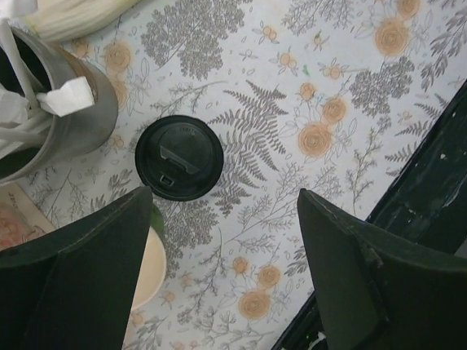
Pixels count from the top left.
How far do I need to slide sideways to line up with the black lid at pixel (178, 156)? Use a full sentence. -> I need to move sideways to line up with the black lid at pixel (178, 156), and the move is 53 millimetres to the left.
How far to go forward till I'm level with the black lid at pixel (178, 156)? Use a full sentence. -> The fingertips would come level with the black lid at pixel (178, 156) after a forward move of 143 millimetres.
